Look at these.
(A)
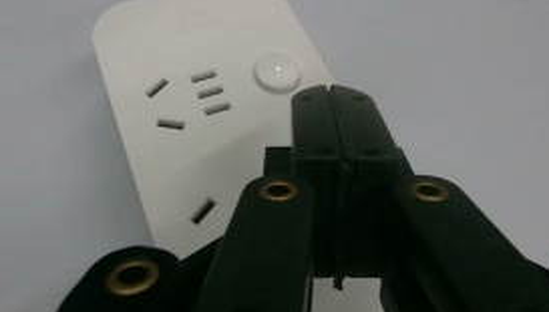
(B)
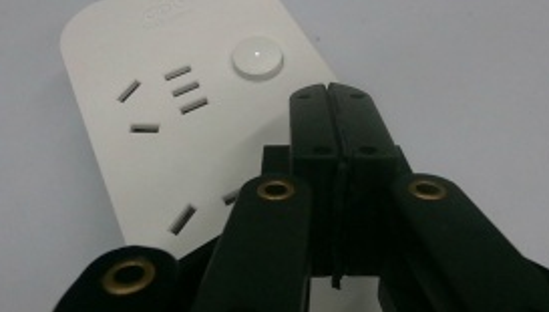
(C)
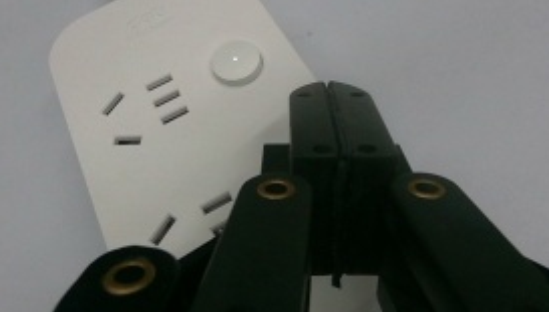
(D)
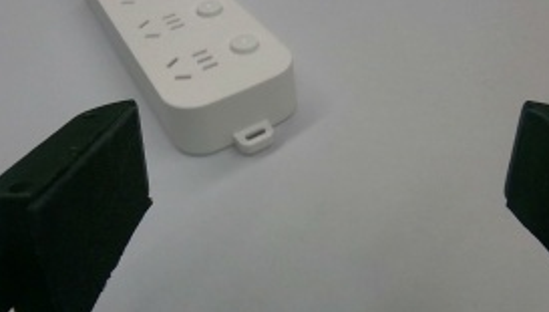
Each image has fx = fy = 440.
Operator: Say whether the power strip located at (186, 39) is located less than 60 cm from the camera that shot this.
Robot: Yes
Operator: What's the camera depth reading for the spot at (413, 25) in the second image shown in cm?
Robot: Close to 17.6 cm.
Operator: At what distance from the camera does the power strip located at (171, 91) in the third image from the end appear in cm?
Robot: About 12.1 cm.
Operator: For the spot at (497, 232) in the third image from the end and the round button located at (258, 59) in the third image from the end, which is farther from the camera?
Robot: The more distant is the round button located at (258, 59) in the third image from the end.
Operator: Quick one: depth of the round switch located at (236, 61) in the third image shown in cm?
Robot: About 12.3 cm from the camera.
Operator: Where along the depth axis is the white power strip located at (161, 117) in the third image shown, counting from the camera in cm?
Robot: Close to 12.1 cm.
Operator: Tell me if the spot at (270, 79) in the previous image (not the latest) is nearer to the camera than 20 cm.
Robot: Yes
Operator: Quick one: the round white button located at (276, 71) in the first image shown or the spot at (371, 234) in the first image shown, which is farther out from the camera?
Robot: The round white button located at (276, 71) in the first image shown, it's more distant.
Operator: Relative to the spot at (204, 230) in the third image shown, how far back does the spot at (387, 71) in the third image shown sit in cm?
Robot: Just about 5.5 cm.
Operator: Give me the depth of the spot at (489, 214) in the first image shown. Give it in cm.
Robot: The camera is 16.0 cm from the spot at (489, 214) in the first image shown.
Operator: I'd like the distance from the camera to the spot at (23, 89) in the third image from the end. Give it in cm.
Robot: Around 16.6 cm.
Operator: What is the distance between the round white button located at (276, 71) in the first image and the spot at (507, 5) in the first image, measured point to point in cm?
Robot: Straight line: 15.7 cm.
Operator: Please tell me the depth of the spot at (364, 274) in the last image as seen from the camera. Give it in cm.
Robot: The spot at (364, 274) in the last image sits about 17.2 cm away.
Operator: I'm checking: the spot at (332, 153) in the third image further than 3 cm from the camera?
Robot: Yes
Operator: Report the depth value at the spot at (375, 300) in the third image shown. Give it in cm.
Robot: Looks like 8.2 cm.
